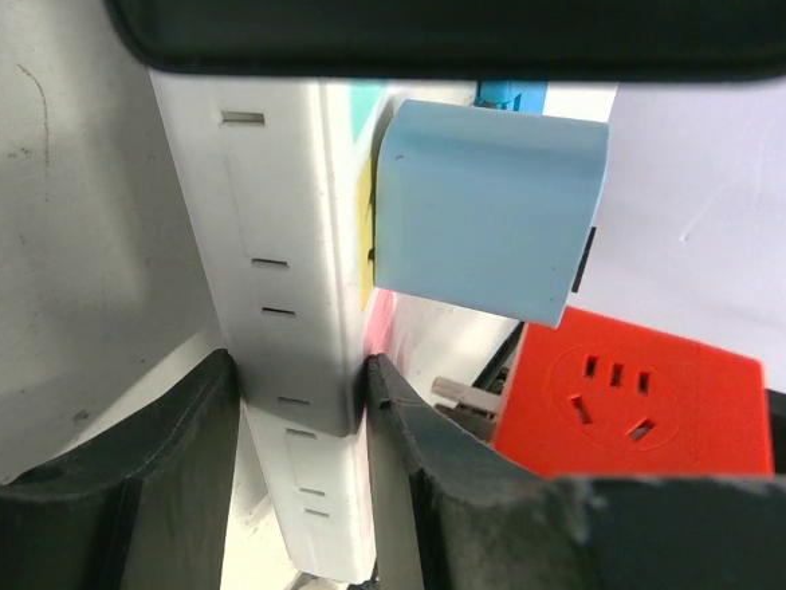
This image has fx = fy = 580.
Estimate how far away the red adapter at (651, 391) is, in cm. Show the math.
Actual size ≈ 6.4 cm
Endpoints: (505, 393), (764, 391)
Apparent size = √((764 - 505)² + (393 - 391)²) = 259 px
Depth = focal length · actual size / apparent size = 580 · 6.4 / 259 = 14.3 cm
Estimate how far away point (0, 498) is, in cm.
4.1
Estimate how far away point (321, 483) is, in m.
0.160
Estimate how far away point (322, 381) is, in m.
0.130
